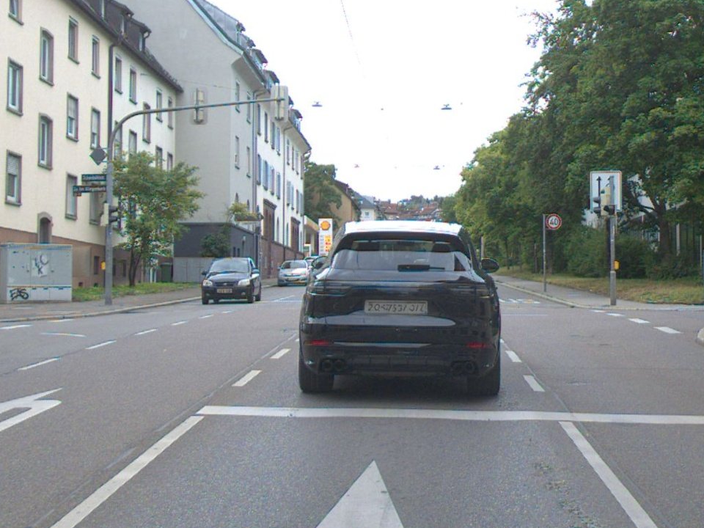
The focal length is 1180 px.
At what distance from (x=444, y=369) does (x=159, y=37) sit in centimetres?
5775

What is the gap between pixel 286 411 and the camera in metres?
10.5

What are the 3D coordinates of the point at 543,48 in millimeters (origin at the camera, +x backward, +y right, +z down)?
(-50468, 8244, -8864)

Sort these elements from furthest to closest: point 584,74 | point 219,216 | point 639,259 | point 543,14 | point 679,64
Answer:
point 219,216
point 639,259
point 543,14
point 584,74
point 679,64

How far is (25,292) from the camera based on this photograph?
3539cm

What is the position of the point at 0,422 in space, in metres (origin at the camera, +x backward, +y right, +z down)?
(-10.49, -2.99, 1.29)

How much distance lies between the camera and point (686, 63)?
3703 cm

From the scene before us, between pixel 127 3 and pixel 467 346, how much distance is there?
58685mm

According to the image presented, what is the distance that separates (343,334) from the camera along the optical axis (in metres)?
10.8

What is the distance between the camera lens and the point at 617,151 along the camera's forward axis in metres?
38.5

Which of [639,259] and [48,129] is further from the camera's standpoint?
[639,259]

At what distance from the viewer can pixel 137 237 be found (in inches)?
1957

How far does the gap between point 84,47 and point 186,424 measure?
40.5 metres

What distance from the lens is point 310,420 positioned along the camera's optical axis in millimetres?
9953

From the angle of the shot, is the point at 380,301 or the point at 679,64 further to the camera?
the point at 679,64

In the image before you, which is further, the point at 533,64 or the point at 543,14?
the point at 533,64

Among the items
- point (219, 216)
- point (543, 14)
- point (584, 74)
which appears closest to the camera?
point (584, 74)

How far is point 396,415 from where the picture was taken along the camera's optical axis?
1032 cm

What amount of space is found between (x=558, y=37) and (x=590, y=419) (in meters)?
41.3

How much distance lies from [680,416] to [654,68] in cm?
2972

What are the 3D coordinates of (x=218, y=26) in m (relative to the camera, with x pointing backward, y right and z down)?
(-65.47, -7.30, -12.39)

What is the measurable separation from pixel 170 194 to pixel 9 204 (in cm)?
1149

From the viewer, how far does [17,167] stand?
132 feet
